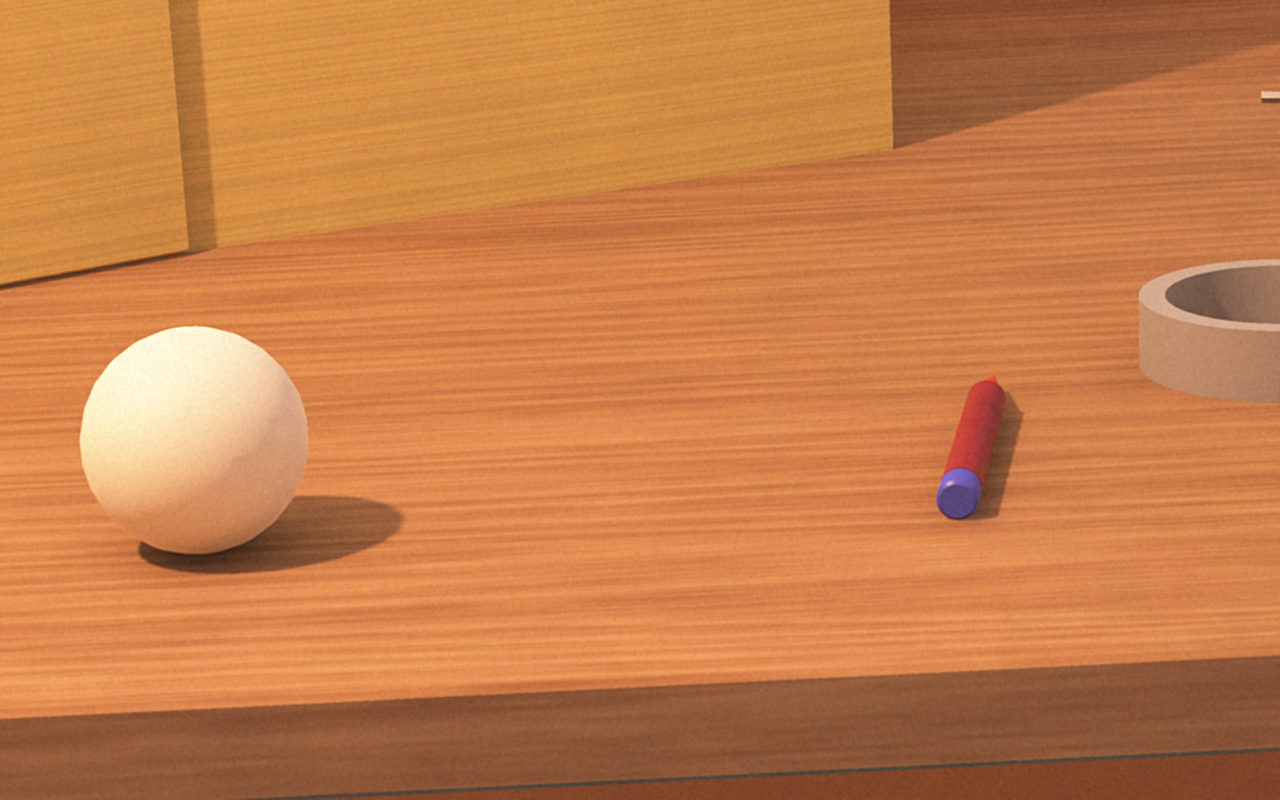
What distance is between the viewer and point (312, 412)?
1201mm

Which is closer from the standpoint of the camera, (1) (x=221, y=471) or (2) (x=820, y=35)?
(1) (x=221, y=471)

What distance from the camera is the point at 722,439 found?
1149 millimetres

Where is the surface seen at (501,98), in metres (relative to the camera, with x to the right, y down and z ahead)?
(-0.057, -0.123, 1.467)

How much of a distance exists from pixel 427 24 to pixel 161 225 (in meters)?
0.136

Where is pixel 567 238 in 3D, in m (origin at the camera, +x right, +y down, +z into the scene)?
(-0.029, -0.064, 1.420)

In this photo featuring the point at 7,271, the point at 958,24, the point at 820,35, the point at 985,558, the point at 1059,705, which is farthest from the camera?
the point at 958,24

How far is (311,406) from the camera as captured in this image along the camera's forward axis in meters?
1.208

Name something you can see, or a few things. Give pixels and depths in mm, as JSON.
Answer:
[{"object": "marker", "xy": [971, 450], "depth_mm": 1085}]

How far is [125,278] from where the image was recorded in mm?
1390

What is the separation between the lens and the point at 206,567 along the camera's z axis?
1050 mm

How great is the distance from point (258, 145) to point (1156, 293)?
0.400m

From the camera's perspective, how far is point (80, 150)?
1386 mm

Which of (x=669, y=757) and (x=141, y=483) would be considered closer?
(x=669, y=757)

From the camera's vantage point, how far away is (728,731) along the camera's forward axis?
94.9 cm

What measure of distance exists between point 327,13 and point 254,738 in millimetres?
539

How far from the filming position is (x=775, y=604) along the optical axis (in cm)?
99.7

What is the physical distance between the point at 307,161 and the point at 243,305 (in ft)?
0.378
